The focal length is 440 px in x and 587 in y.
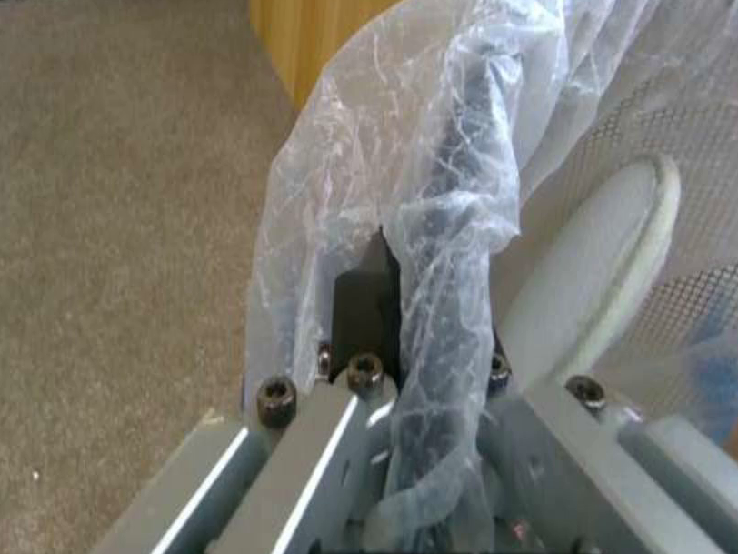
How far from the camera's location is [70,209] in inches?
19.16

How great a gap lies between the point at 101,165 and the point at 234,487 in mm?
556

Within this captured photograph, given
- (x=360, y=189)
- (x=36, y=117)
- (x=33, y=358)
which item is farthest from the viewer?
(x=36, y=117)

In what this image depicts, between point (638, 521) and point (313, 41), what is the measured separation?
1.988 ft

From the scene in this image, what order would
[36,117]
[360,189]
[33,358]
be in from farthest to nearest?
[36,117], [33,358], [360,189]

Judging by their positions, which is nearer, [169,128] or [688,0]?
[688,0]

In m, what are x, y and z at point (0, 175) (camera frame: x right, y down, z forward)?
(-0.422, -0.087, 0.489)

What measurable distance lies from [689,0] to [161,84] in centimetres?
64.6

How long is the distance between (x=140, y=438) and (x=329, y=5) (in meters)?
0.423

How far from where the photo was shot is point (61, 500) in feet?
1.138

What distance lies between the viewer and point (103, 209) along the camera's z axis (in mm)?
497

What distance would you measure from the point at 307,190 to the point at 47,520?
0.337m

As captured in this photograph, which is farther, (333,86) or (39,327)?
(39,327)

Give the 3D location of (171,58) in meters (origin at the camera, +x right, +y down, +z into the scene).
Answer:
(-0.305, -0.253, 0.668)

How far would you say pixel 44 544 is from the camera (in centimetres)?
33.0

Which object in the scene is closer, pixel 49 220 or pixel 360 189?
pixel 360 189

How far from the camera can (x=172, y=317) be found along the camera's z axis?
0.450 m

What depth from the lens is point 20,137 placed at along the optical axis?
52.2 cm

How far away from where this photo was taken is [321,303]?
142 millimetres

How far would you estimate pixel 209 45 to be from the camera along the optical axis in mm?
709

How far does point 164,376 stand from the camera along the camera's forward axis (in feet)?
1.369

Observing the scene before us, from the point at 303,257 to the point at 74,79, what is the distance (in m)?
0.618

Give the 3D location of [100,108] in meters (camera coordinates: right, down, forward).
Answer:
(-0.360, -0.169, 0.577)
